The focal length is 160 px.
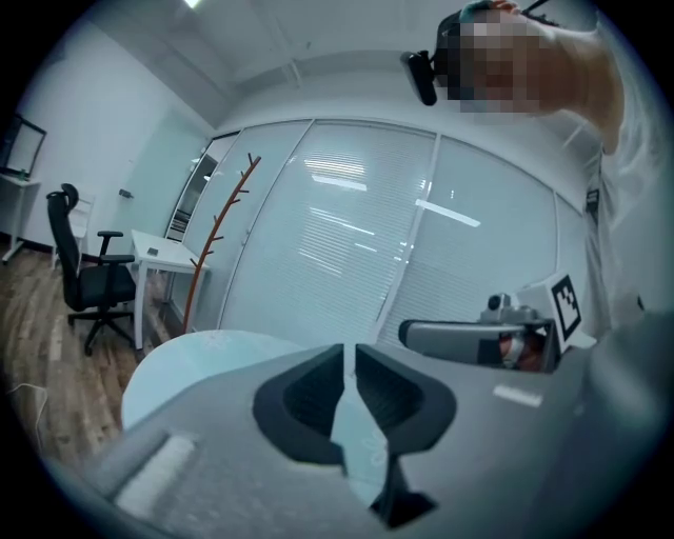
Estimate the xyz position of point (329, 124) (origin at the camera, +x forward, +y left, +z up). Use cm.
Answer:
(118.5, 10.6, 134.5)

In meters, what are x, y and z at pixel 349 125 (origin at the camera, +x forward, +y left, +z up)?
(1.137, -0.078, 1.275)

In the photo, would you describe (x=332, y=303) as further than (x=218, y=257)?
No

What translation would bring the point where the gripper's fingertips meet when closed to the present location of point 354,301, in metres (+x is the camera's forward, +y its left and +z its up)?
(0.799, -0.073, -0.143)

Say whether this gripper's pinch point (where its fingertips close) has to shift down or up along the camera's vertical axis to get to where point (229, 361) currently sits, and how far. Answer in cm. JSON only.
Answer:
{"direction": "down", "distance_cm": 30.5}

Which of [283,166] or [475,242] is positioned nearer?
[475,242]

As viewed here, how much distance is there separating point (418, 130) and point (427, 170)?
0.435 metres

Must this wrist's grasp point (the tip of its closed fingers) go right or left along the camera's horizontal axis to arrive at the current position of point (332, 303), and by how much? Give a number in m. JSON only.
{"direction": "left", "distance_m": 0.056}

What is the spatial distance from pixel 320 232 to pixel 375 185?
1.600ft

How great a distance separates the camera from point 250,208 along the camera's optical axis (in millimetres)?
1188

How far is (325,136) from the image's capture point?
1161mm

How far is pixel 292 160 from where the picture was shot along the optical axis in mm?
1181

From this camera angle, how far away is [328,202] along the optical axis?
104.1 cm

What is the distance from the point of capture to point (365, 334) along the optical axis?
869mm

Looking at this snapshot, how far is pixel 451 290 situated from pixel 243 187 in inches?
72.25

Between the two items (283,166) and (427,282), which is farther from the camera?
(283,166)

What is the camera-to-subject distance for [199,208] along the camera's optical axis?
1.406 metres

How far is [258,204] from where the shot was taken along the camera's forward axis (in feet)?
3.840

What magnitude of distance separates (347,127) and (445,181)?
0.962 metres

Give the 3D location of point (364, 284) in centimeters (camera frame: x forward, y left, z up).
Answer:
(91.1, -14.3, -9.7)

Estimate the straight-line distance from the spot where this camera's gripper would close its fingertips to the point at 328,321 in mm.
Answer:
858

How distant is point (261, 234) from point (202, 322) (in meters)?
1.004

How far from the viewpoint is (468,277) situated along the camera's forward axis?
2.580 feet

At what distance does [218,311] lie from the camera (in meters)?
1.106

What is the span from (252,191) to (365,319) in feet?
4.573
